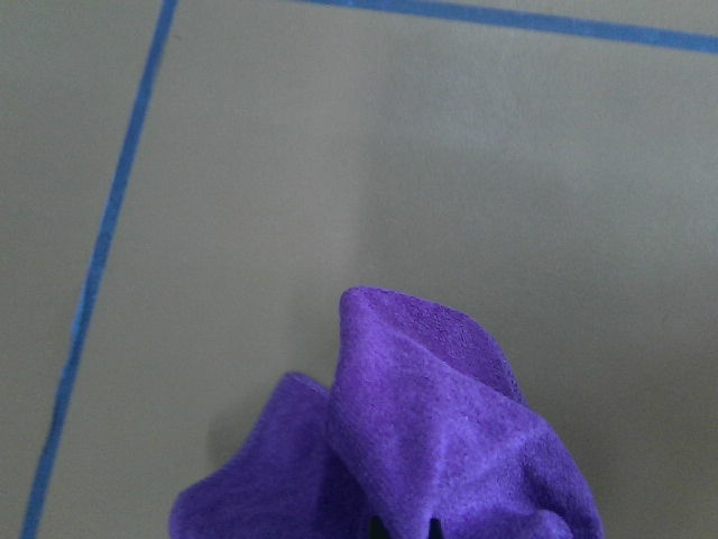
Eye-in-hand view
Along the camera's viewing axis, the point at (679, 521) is 25.1 cm out.
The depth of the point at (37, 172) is 31.3 cm.
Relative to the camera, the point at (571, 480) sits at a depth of 17.7 cm.
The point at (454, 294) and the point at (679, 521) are 15.3 cm apart.
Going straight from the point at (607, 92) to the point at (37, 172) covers 33.3 cm.
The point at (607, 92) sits 28.2 cm from the camera.
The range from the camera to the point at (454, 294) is 27.7 cm.
